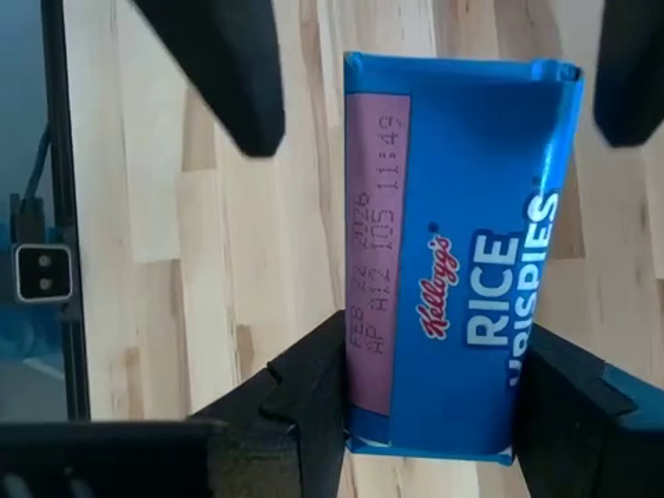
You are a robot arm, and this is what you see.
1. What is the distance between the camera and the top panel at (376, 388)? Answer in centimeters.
8.2
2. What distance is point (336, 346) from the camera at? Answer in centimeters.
8.5
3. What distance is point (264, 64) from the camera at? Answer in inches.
2.5
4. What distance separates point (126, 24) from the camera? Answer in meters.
0.403
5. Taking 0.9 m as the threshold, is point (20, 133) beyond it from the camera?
Yep
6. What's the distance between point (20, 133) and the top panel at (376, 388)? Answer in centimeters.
179.1
